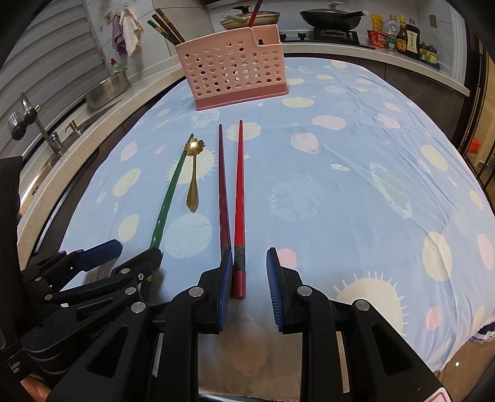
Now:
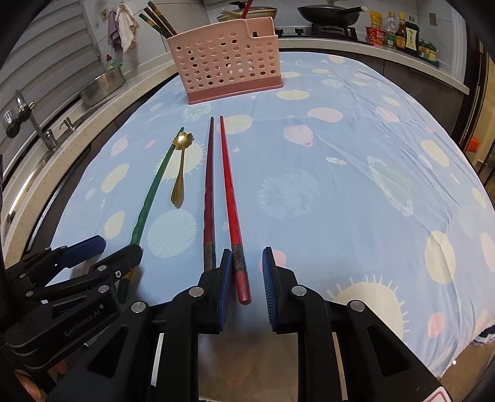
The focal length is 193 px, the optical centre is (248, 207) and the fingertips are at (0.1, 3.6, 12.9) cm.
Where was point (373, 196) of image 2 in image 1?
[374, 200]
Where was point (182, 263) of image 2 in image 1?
[200, 264]
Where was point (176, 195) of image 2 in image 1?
[191, 200]
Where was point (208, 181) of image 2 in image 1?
[221, 187]
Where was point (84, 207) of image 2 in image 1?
[96, 211]
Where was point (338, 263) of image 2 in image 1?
[341, 261]
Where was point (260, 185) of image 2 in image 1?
[270, 191]
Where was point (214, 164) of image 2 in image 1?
[226, 171]
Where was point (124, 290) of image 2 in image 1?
[146, 291]
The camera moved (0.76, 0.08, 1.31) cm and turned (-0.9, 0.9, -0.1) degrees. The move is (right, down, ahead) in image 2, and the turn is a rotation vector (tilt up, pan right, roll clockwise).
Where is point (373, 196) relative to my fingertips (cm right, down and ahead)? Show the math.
In image 1: (374, 200)
Lens distortion: too large to triangulate
Depth by eye ≈ 13.8 cm
Right of the camera ≈ 10.5 cm
Down from the camera ≈ -1.0 cm
Offset = (right, down, depth) − fingertips = (10.5, -1.0, 13.8) − (0.1, 3.6, 12.9) = (10.4, -4.6, 0.9) cm
Between the fingers? no
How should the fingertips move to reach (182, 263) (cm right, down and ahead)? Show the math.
In image 1: (200, 264)
Lens distortion: too large to triangulate
Depth by eye ≈ 13.4 cm
Right of the camera ≈ -5.0 cm
Down from the camera ≈ 4.1 cm
Offset = (right, down, depth) − fingertips = (-5.0, 4.1, 13.4) − (0.1, 3.6, 12.9) = (-5.1, 0.5, 0.5) cm
Between the fingers? no
